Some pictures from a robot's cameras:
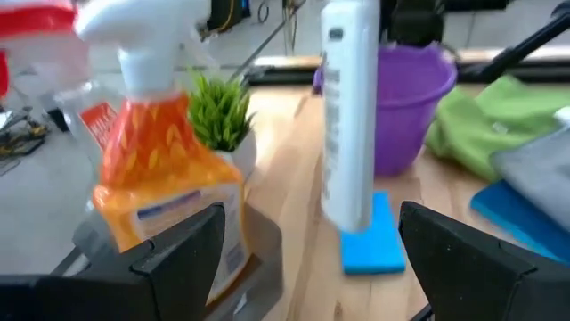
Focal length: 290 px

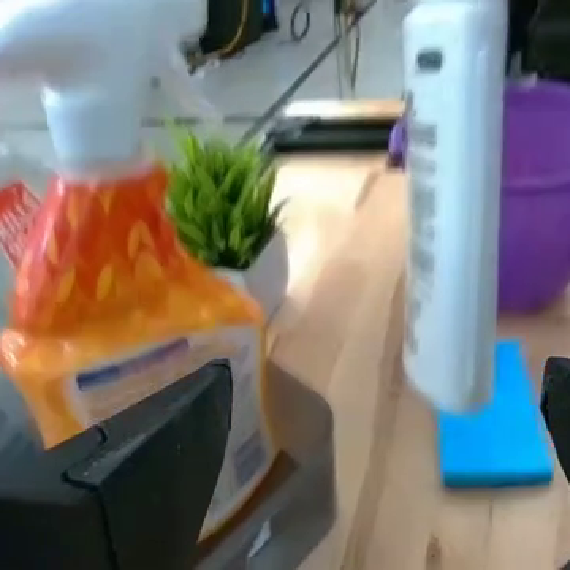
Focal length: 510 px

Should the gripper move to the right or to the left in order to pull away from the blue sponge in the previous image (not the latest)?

left

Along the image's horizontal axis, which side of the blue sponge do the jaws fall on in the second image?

left

